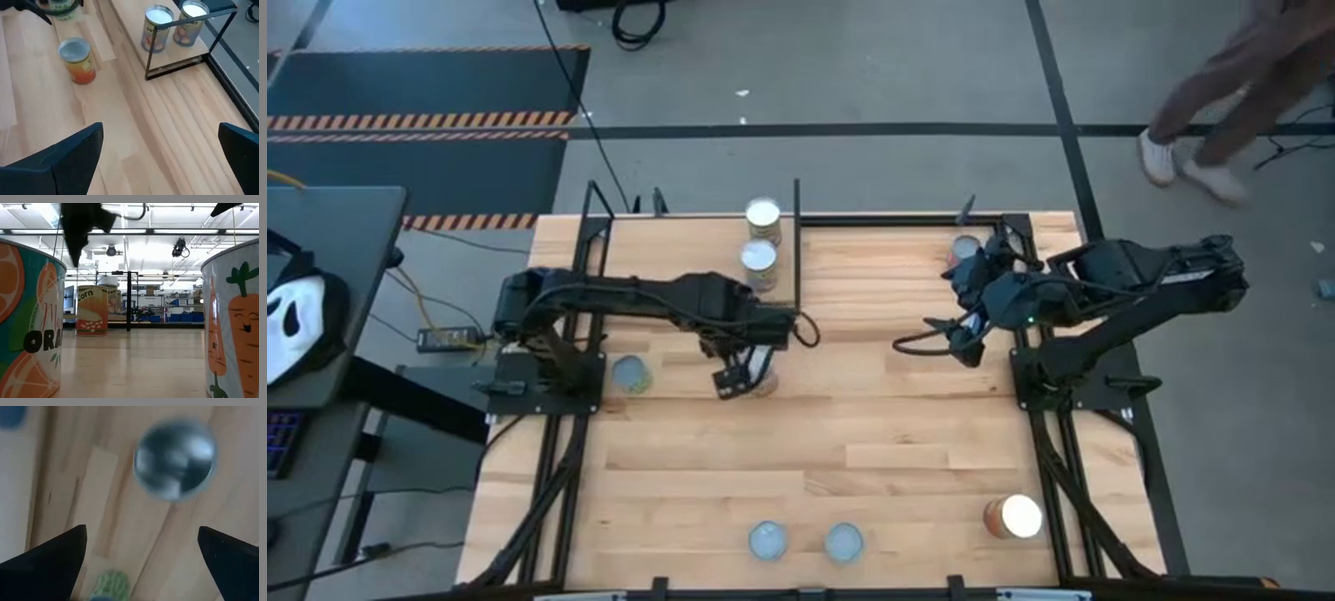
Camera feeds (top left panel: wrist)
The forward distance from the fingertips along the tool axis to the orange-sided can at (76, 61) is 281 millimeters.
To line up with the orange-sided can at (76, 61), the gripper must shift left.
